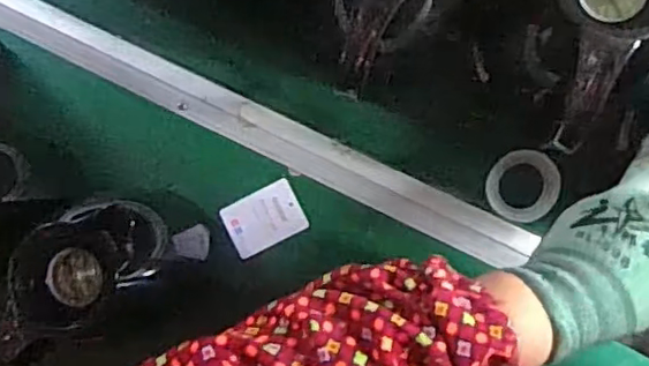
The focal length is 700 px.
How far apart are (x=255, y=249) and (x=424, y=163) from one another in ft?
0.549

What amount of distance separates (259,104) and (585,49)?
29.0 centimetres

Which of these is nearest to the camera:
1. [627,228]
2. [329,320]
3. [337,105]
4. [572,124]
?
[329,320]

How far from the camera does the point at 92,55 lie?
0.636 m

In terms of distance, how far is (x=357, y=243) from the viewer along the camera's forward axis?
0.617 meters

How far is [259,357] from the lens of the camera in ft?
1.105

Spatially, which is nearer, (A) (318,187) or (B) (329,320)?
(B) (329,320)

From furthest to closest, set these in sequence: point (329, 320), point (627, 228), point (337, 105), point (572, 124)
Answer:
point (337, 105)
point (572, 124)
point (627, 228)
point (329, 320)

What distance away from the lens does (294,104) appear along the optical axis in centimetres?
59.0

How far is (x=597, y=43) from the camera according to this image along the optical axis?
431 millimetres

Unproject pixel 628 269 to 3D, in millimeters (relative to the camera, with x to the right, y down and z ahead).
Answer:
(166, 48, 398)

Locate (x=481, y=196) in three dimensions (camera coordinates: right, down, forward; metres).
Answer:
(0.134, 0.012, 0.616)

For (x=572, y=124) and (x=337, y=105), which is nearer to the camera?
(x=572, y=124)

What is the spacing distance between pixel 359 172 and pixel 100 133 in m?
0.233

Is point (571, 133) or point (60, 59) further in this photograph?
point (60, 59)

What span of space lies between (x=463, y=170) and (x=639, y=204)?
0.683 feet

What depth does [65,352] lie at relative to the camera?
2.032 feet

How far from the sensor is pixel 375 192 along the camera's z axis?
0.615 m

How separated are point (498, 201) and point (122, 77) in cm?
35.2

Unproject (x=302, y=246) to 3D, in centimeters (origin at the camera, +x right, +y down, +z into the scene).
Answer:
(-2.0, 5.8, 63.4)

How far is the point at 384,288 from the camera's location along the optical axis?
0.388 m

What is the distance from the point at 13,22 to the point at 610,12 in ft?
1.647

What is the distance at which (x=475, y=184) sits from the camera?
0.615 metres
